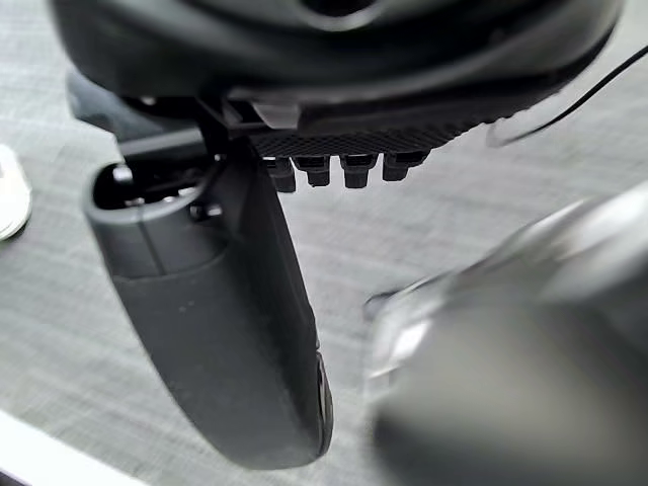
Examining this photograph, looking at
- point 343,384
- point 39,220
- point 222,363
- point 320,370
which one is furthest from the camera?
point 39,220

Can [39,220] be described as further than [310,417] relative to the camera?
Yes

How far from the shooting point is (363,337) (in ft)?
1.999

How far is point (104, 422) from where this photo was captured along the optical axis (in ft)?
2.086

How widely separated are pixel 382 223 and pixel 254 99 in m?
0.634

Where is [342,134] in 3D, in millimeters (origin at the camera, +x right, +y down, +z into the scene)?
(2, -23, 63)

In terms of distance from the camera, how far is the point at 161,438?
2.015 ft

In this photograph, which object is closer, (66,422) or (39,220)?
(66,422)

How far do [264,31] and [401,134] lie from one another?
3.5 cm

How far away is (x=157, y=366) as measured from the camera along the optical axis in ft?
0.209

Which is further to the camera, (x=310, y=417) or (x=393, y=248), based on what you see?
(x=393, y=248)

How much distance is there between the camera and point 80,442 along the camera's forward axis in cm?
62.3

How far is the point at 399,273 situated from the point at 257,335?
599mm

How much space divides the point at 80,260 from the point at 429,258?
2.712ft

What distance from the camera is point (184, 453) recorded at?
602mm

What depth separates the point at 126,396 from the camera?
2.118 feet

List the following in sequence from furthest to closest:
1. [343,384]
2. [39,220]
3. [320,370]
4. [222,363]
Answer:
[39,220] > [343,384] > [320,370] > [222,363]

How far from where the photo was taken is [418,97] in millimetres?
50

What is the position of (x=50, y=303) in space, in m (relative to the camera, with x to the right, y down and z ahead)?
(-0.672, 0.137, 0.723)

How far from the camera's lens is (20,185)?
0.826m

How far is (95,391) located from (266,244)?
0.837m

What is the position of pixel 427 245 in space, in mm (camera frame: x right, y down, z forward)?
(204, -1, 645)

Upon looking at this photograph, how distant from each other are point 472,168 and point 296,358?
0.722 metres
